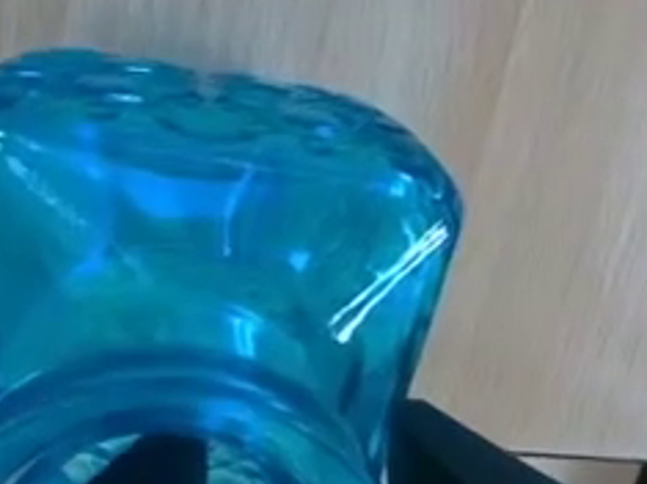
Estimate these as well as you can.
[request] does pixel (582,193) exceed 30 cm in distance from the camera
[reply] no
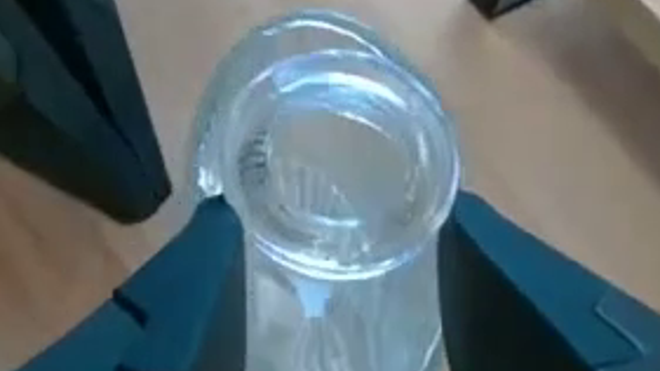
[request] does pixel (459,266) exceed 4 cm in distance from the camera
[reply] yes
